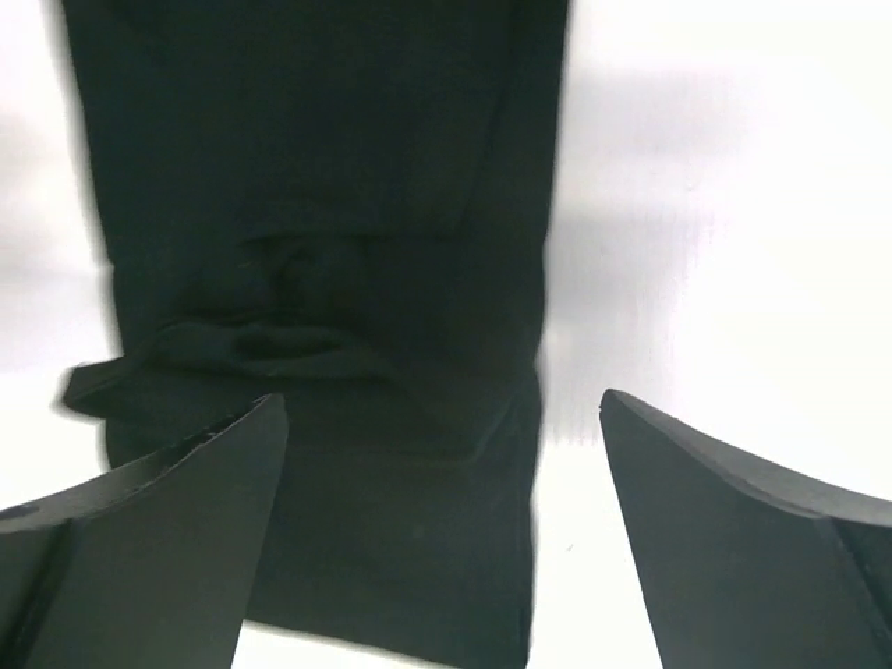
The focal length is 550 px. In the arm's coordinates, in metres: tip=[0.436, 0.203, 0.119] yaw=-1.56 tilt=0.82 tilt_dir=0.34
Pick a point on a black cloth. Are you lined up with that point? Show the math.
Black cloth: at (321, 173)
Spot straight below the gripper: (515, 356)
Error right in the picture ≈ -0.095 m
Error up in the picture ≈ 0.085 m
Picture right, in the arm's axes = (cos(yaw), sin(yaw)) = (cos(-1.56), sin(-1.56)) = (0.011, -1.000)
Picture up, in the arm's axes = (-sin(yaw), cos(yaw)) = (1.000, 0.011)
Move = error right × picture right + error up × picture up = -0.095 × (0.011, -1.000) + 0.085 × (1.000, 0.011) = (0.084, 0.096) m
Goal = tip + move = (0.436, 0.203) + (0.084, 0.096) = (0.520, 0.299) m
Length of the move = √(0.084² + 0.096²) = 0.128 m
Lined up (within 0.02 m)? 0.128 ≥ 0.02, so no
